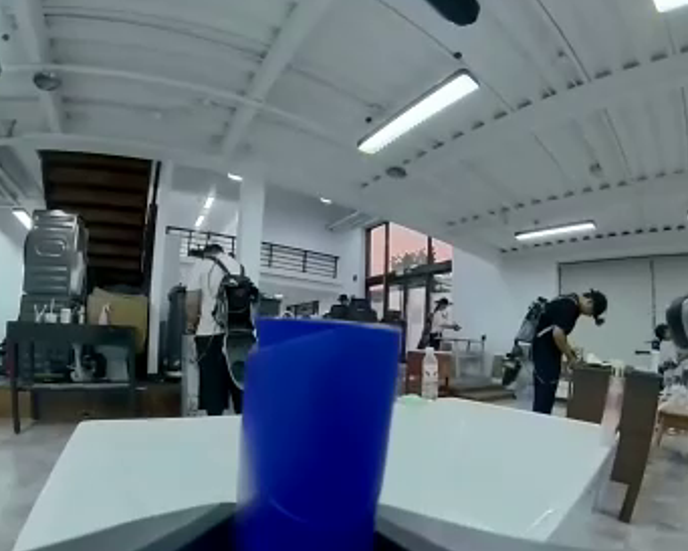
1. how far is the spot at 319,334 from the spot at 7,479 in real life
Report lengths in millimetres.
roughly 2048 mm
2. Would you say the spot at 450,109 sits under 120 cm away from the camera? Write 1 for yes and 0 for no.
0
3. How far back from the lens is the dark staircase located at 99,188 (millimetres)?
roughly 2980 mm
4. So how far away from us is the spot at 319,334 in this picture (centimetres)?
roughly 6.4 cm
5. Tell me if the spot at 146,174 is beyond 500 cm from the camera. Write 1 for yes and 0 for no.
0
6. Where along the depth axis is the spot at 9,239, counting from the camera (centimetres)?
roughly 322.5 cm
